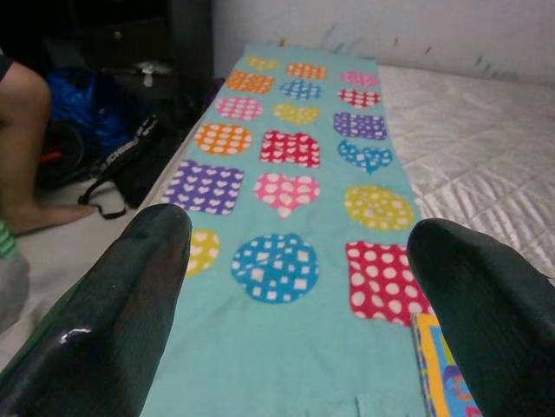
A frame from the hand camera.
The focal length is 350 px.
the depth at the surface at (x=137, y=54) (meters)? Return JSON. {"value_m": 1.085}
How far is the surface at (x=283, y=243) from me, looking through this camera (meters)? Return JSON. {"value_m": 0.575}
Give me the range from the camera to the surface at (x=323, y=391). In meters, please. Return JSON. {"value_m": 0.400}
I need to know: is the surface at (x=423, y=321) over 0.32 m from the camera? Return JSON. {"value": true}
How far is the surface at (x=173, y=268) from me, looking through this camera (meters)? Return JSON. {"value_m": 0.086}
